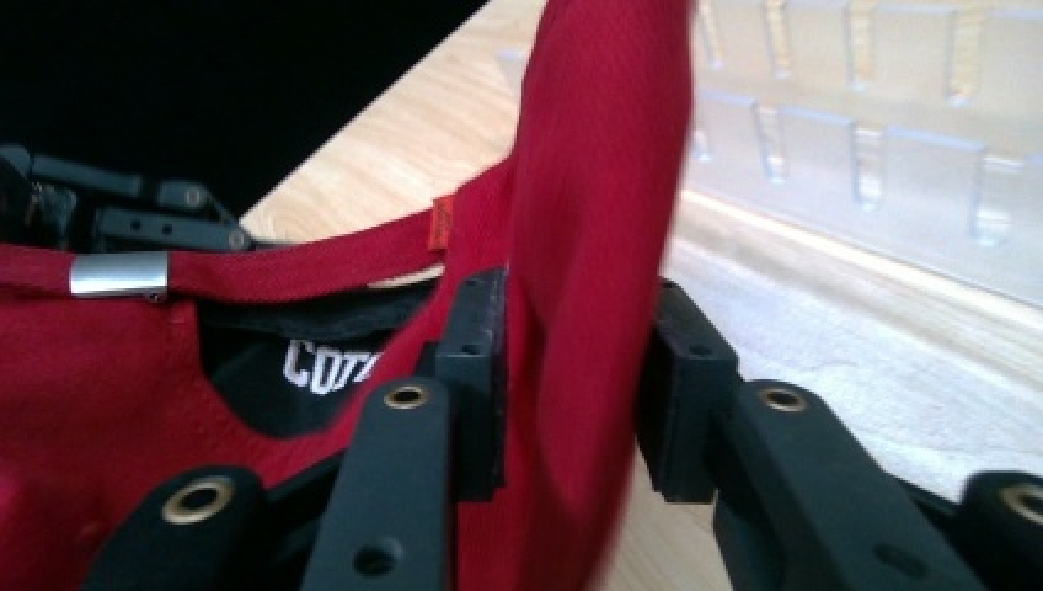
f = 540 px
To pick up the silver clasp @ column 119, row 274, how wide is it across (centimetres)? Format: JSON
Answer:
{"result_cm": 1.3}
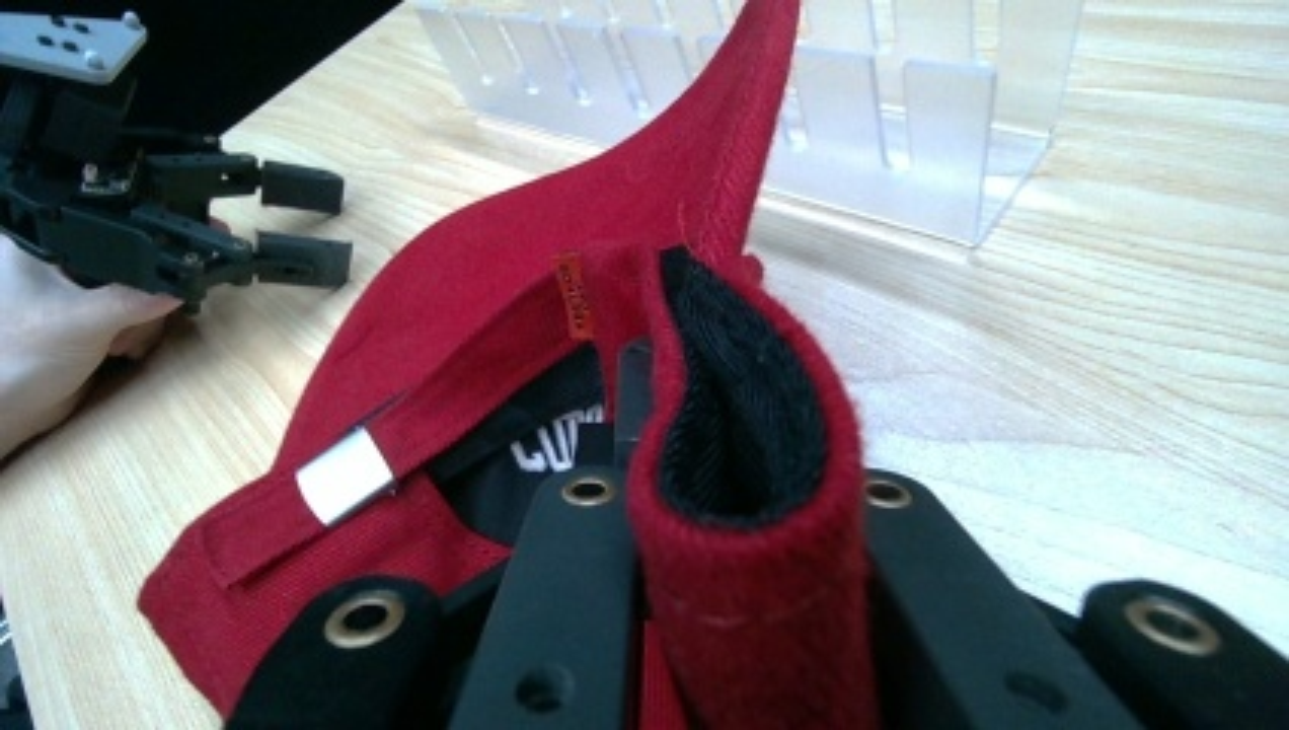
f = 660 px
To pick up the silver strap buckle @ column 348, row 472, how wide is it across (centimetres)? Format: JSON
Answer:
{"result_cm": 2.9}
